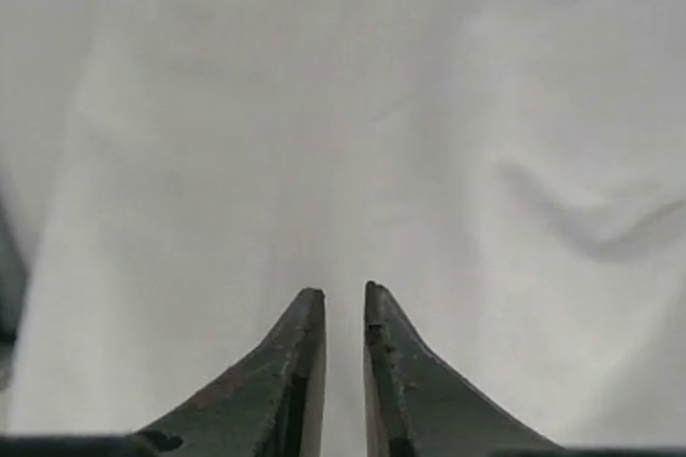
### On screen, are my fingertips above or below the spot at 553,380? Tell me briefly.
The fingertips appear above the spot at 553,380 in the photo.

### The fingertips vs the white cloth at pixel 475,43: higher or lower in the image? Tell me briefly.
The fingertips are lower in the image.

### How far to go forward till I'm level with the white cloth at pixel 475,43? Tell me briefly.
About 9.4 cm along the axis.

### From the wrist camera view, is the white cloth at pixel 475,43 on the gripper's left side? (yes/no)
no

